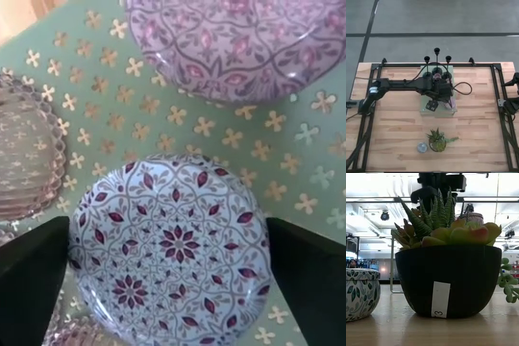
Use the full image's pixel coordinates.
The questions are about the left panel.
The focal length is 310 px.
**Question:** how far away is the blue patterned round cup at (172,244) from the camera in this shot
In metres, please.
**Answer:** Looks like 0.083 metres.

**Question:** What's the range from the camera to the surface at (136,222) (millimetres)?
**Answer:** The depth is 84 millimetres.

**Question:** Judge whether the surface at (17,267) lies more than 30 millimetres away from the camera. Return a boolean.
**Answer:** True

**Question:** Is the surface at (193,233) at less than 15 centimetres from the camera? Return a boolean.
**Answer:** True

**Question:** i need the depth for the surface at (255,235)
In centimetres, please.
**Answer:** About 8.0 centimetres from the camera.

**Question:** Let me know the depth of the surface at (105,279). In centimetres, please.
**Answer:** Approximately 8.6 centimetres.

